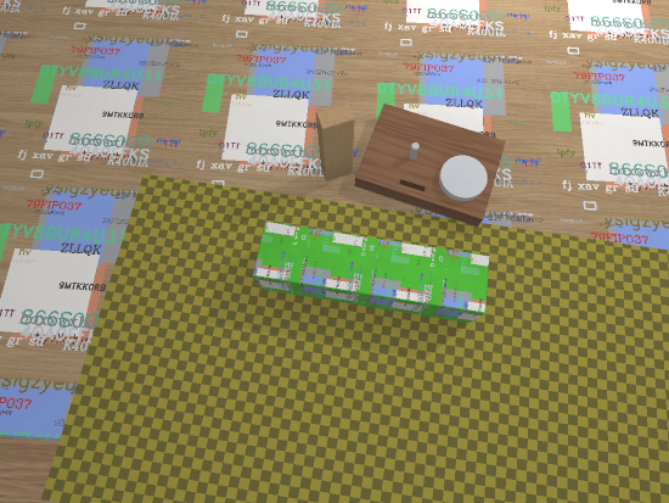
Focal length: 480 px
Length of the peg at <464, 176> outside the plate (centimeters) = 0.9
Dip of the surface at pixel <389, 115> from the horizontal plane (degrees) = 0
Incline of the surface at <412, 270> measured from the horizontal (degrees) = 0
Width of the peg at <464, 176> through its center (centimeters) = 4.6
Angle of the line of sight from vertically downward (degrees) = 17
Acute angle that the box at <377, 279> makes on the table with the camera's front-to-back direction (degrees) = 77
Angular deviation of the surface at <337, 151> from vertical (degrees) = 0
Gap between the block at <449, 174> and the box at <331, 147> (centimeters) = 0.8
